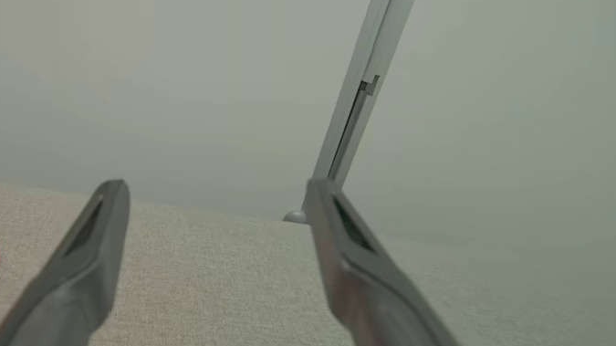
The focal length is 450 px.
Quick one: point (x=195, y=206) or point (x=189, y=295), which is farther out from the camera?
Point (x=195, y=206)
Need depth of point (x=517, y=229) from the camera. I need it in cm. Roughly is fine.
97 centimeters
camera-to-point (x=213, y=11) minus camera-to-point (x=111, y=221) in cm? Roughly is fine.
53 centimeters
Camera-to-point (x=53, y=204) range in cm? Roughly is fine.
38 centimeters
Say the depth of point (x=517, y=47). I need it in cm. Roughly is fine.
80 centimeters
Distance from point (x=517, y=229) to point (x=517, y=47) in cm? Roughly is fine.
37 centimeters
